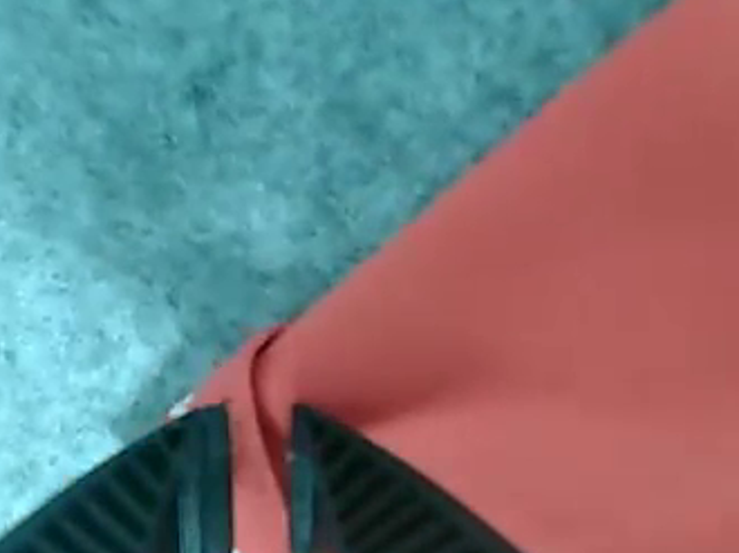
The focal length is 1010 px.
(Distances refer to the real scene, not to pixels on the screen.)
Determine the distance from the spot at pixel column 135, row 345 to the spot at pixel column 401, row 126. 4.9 centimeters
Determine the distance from the spot at pixel column 482, row 88 to the spot at pixel column 79, row 343. 6.6 centimeters
Determine the distance from the spot at pixel column 596, row 415 to the spot at pixel column 726, row 455. 1.7 centimeters
Distance of the spot at pixel column 79, row 343 from camera < 30 centimeters? Return a boolean. True
Depth to the spot at pixel column 482, row 88, please. 13.0 centimeters
Work out how far the spot at pixel column 135, row 345 is from the camera's viewpoint. 14.2 centimeters
Find the distance between the spot at pixel column 14, row 417 and the camera. 14.5 centimeters
